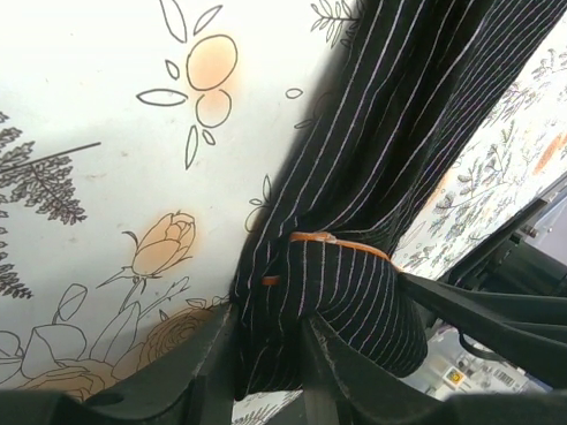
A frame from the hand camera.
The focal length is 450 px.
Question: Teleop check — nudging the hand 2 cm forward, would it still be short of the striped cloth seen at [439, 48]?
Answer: Yes

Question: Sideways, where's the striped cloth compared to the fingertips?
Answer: 4.8 cm right

